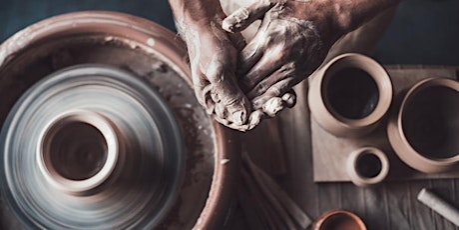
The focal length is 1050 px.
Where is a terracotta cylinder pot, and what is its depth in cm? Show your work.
Location: (350, 95)
Edge pixels: (318, 123), (382, 67)
Size in pixels = sqrt((382 - 318)^2 + (123 - 67)^2) = 85 px
Physical size: about 12.5 cm
Distance = focal length * physical size / size in pixels = 1050 * 12.5 / 85 = 154.4 cm
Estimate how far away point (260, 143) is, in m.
1.62
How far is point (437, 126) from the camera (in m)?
1.57
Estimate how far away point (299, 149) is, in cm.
161.9
